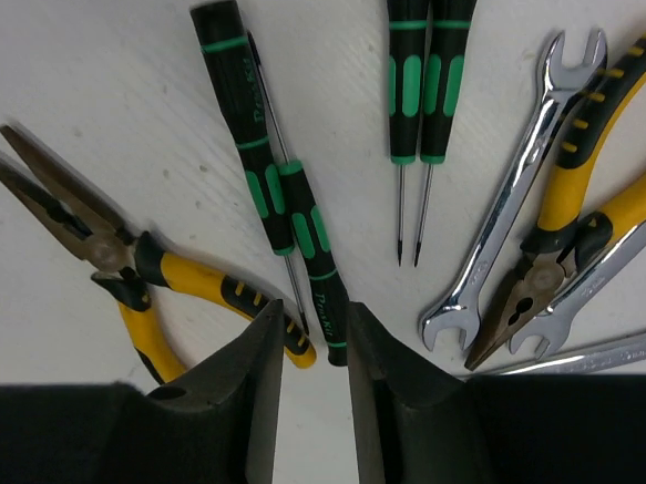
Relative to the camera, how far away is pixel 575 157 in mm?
168

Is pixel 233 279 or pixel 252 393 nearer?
pixel 252 393

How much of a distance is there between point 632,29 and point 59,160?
0.730 ft

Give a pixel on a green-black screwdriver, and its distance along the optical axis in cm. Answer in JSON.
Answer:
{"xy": [316, 253], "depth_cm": 18.1}

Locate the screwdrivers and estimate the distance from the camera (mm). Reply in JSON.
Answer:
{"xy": [245, 107], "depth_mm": 153}

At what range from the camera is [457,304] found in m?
0.21

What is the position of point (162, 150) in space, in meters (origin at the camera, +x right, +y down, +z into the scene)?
(-0.063, -0.036, 0.171)

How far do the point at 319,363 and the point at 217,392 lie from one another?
153 millimetres

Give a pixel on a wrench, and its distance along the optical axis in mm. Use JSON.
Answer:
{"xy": [514, 197], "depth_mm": 184}

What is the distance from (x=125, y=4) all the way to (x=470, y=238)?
162mm

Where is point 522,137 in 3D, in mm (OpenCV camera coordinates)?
(80, -42, 175)

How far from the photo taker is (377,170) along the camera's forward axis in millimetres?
178

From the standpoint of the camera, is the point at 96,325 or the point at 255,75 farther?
the point at 96,325

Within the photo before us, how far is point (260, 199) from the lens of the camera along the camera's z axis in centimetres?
17.0

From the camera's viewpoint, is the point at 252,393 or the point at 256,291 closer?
the point at 252,393

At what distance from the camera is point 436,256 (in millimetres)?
197

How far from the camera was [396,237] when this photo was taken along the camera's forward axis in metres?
0.19

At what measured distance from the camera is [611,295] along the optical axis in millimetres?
211

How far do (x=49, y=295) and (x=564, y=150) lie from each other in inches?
9.04

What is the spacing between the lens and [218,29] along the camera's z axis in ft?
0.46
